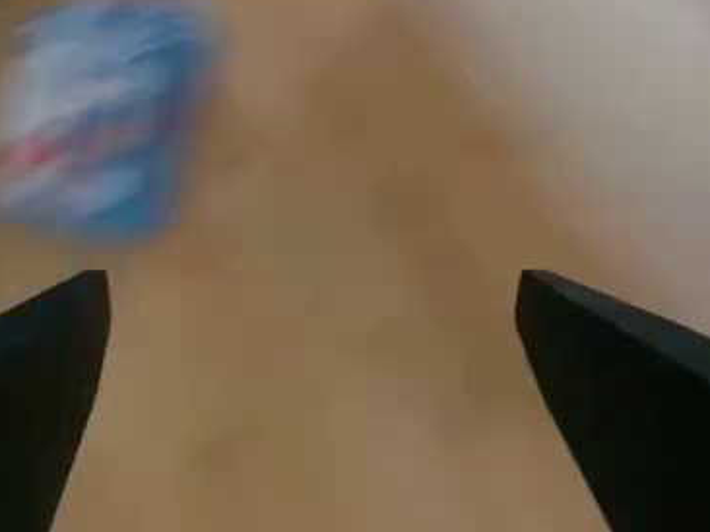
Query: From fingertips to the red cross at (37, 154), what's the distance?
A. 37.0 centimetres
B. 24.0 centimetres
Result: A
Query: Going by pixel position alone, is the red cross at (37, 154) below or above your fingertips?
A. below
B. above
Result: B
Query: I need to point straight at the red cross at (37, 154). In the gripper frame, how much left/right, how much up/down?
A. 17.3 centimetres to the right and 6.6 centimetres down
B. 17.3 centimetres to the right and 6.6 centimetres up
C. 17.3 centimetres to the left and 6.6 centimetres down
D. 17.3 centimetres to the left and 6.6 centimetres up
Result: C
